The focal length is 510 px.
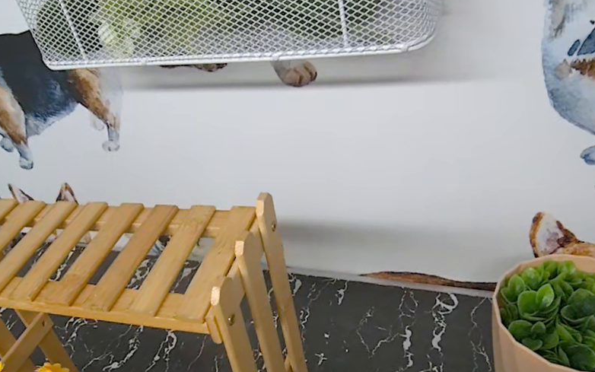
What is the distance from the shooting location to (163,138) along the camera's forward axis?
717 millimetres

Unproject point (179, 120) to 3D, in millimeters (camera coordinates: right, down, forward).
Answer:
(-159, -77, 691)

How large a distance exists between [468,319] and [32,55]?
65.9 cm

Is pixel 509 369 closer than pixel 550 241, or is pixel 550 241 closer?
pixel 509 369

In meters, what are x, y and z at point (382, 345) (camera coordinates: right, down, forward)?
(0.099, 0.179, 0.591)

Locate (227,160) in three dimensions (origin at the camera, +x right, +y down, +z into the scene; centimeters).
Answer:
(-9.6, -2.8, 69.9)

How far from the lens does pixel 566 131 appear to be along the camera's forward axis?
0.54 metres

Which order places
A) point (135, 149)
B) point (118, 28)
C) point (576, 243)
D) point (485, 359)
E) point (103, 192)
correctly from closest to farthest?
point (118, 28) → point (485, 359) → point (576, 243) → point (135, 149) → point (103, 192)

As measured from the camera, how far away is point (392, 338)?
59.8 centimetres

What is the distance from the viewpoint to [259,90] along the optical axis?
63.0 cm

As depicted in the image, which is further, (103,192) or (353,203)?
(103,192)

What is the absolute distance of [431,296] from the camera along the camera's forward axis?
2.108 feet

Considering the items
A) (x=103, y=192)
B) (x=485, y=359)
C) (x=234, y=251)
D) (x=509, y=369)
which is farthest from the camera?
(x=103, y=192)

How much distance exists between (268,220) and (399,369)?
0.31 meters

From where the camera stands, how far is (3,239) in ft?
1.24

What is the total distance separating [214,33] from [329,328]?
0.35 meters

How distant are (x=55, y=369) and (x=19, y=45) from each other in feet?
1.54

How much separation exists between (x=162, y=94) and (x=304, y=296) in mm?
310

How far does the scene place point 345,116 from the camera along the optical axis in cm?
61.2

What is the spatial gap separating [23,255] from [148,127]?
37.6 cm

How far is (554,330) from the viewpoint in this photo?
0.44 metres

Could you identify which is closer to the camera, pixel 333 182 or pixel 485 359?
pixel 485 359

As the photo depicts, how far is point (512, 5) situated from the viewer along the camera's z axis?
0.50 meters
